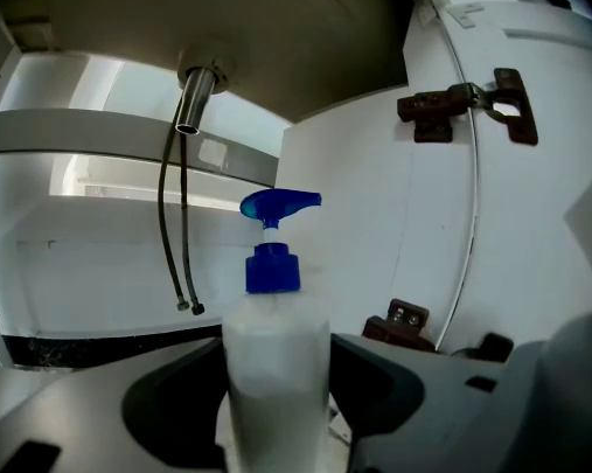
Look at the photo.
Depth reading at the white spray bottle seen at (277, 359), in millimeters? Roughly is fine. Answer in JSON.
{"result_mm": 60}
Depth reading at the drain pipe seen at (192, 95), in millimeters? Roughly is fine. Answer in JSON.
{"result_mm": 170}
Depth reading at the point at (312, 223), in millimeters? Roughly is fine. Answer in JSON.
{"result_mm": 197}
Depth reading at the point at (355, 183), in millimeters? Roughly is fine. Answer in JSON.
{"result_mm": 161}
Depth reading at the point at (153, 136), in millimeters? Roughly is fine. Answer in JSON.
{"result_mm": 245}
